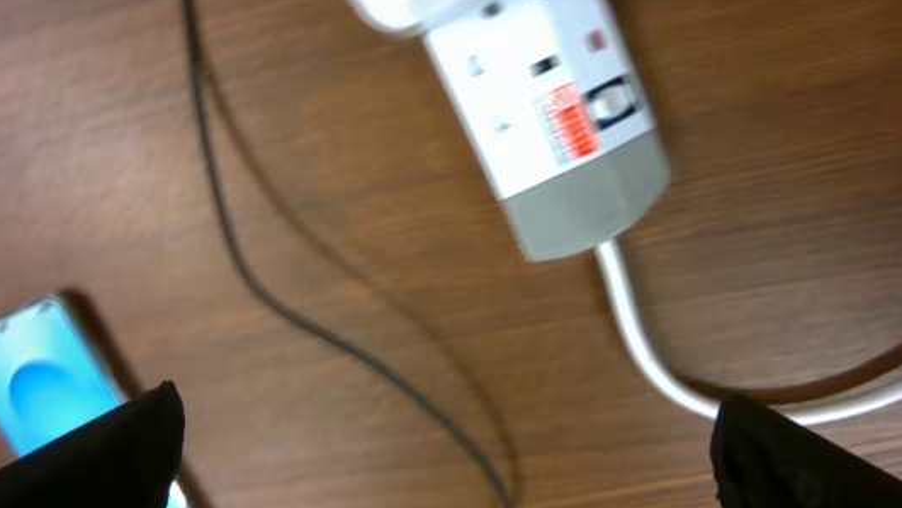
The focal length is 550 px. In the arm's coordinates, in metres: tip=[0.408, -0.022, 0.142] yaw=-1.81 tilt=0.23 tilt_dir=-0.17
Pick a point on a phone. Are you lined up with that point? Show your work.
Phone: pixel (29, 359)
Where the gripper would land: (455, 226)
Offset right in the picture ≈ -0.203 m
Offset up in the picture ≈ -0.067 m
Picture right, in the arm's axes = (cos(yaw), sin(yaw)) = (cos(-1.81), sin(-1.81)) = (-0.237, -0.972)
Picture up, in the arm's axes = (-sin(yaw), cos(yaw)) = (0.972, -0.237)
Move = offset right · picture right + offset up · picture up = -0.203 · (-0.237, -0.972) + (-0.067) · (0.972, -0.237) = (-0.017, 0.213) m
New position = tip + move = (0.408, -0.022) + (-0.017, 0.213) = (0.391, 0.191) m
Length of the move = √((-0.017)² + 0.213²) = 0.214 m
Lined up (within 0.02 m)? 0.214 ≥ 0.02, so no
